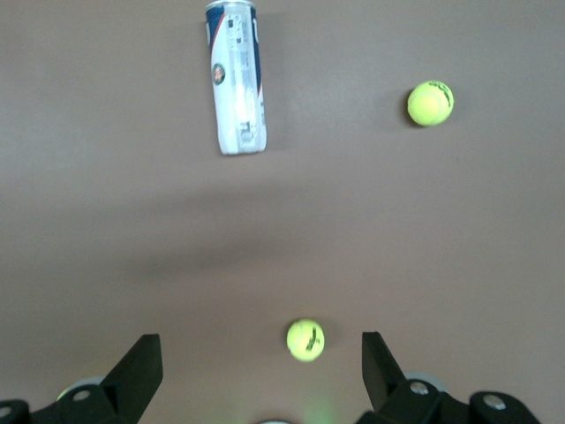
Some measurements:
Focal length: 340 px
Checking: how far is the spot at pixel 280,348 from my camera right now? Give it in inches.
26.1 in
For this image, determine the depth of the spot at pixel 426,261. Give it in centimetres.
62.3 cm
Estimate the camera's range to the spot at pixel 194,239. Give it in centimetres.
61.4 cm
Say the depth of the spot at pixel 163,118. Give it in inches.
22.4 in
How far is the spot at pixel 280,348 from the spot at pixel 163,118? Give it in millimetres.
472 mm
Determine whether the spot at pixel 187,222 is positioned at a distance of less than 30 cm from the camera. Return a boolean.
False
